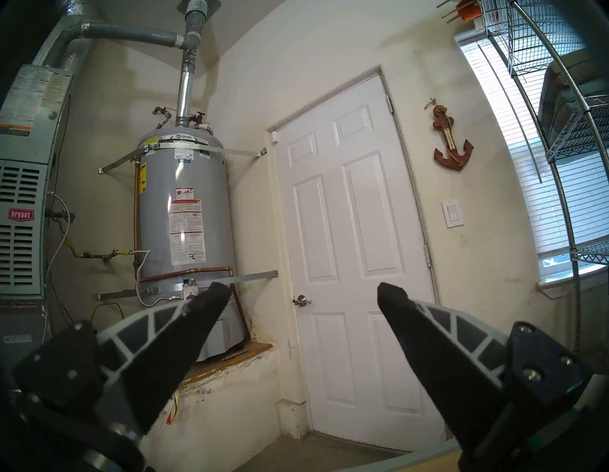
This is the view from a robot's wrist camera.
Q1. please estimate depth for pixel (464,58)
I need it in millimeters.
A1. 883

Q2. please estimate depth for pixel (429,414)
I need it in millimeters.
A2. 941

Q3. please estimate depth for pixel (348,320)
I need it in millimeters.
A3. 1232

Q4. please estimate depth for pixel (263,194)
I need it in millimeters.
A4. 1610

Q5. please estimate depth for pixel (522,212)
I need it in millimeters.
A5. 771

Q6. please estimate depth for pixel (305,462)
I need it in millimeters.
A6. 1046

